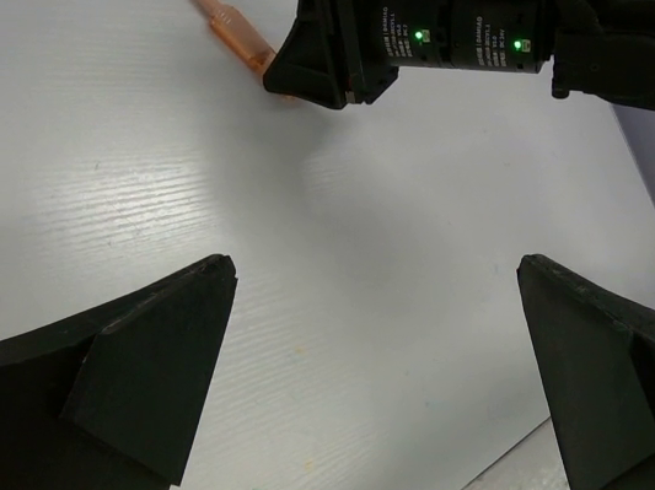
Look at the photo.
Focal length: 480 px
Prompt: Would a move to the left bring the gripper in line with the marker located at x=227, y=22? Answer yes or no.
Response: Yes

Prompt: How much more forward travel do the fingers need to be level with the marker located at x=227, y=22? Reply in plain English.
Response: To be level with the marker located at x=227, y=22, the gripper must still advance 251 mm.

